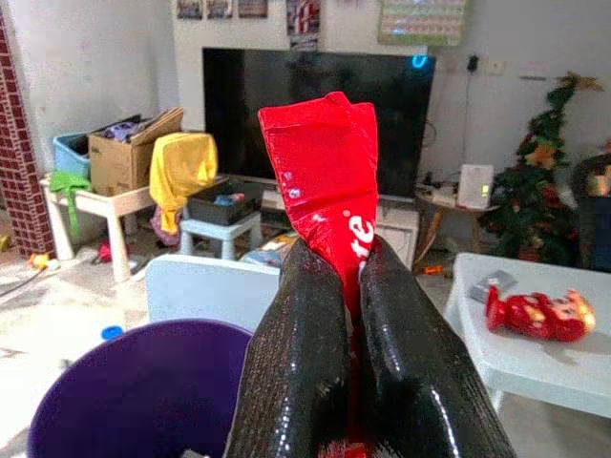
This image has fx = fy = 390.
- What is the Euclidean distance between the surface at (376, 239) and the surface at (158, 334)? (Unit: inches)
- around 20.7in
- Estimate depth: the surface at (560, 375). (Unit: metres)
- around 0.675m
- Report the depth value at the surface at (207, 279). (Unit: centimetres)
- around 65.1cm
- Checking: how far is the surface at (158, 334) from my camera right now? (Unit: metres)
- around 0.542m
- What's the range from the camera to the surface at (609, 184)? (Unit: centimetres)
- around 130.7cm
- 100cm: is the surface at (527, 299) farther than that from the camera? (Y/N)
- N
